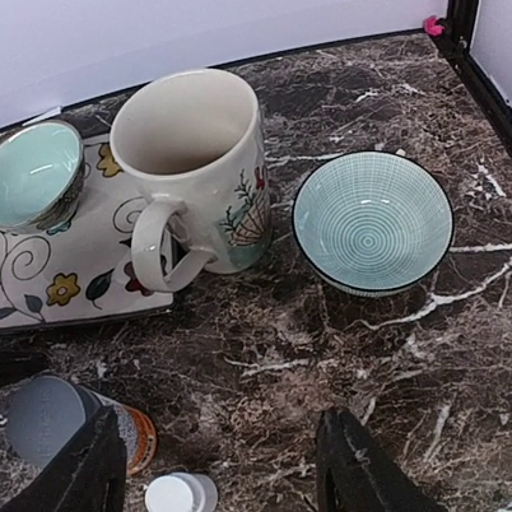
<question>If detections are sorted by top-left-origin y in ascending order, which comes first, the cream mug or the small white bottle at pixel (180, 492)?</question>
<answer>The cream mug.</answer>
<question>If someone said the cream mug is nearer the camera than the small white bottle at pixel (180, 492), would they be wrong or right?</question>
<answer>Wrong.</answer>
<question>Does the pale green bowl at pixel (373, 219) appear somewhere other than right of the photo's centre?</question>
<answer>No.</answer>
